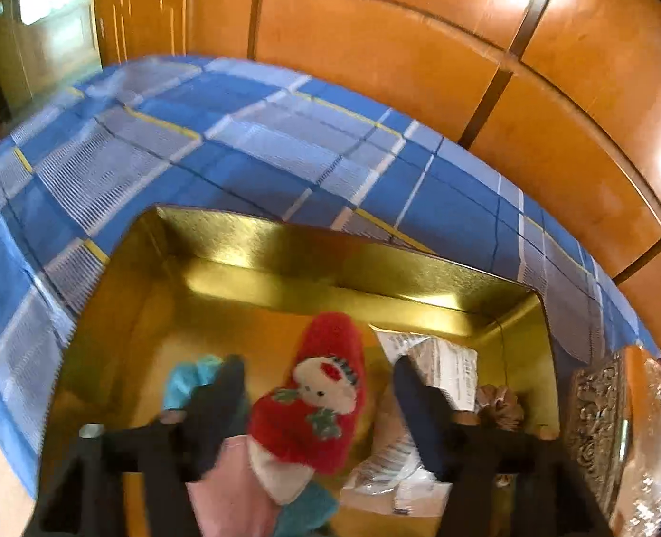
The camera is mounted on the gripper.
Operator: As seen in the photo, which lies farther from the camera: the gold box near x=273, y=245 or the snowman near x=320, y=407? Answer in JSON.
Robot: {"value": "gold box"}
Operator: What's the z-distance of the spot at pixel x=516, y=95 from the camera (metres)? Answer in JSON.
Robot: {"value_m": 0.275}
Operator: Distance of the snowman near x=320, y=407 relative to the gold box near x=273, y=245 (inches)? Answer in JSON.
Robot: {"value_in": 3.9}
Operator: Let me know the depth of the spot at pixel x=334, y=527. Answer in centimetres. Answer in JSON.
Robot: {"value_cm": 11.7}
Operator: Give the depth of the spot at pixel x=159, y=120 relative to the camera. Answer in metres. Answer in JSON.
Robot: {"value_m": 0.273}
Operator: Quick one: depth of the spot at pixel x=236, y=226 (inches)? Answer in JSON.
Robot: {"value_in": 6.4}
